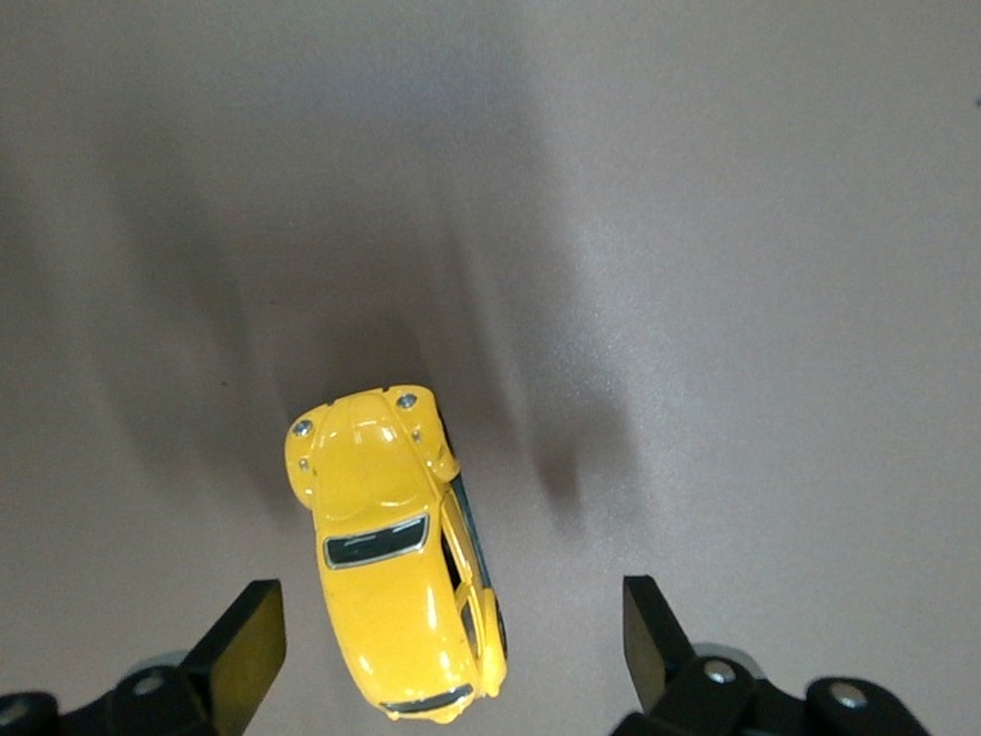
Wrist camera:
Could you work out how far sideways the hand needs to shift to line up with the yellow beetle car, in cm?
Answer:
0.9 cm left.
